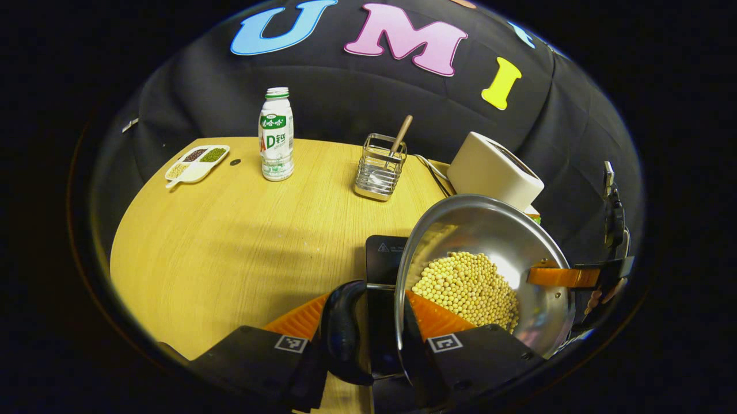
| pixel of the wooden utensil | (401, 133) |
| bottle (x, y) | (275, 135) |
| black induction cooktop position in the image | (383, 256) |
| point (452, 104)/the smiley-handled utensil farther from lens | can't see any smiley-handled utensil |
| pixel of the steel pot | (489, 230) |
